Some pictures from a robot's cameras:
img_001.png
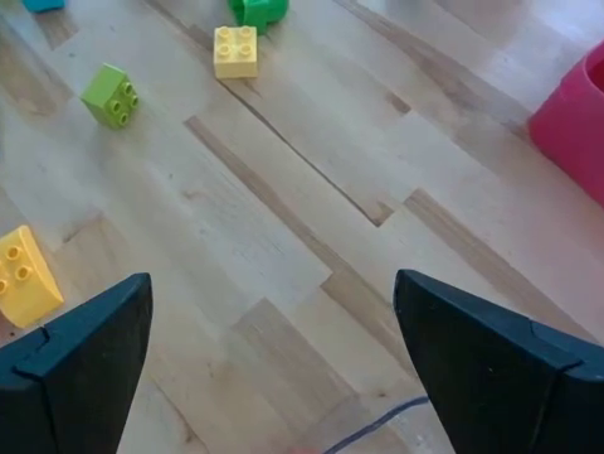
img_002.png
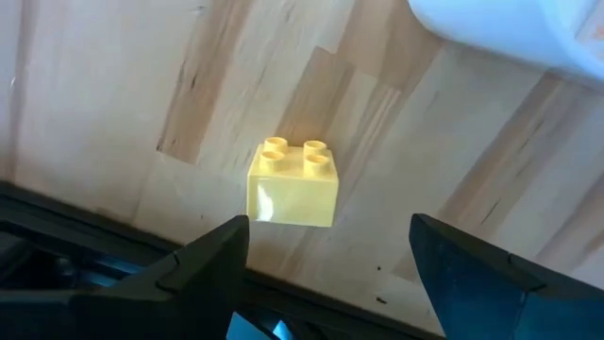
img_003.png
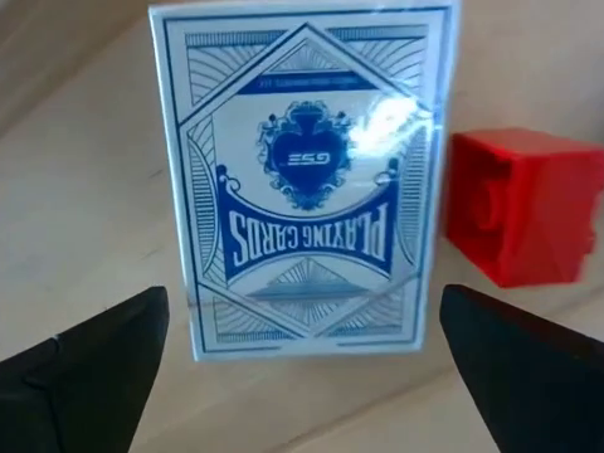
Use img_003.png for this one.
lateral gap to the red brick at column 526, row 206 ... Right 5 cm
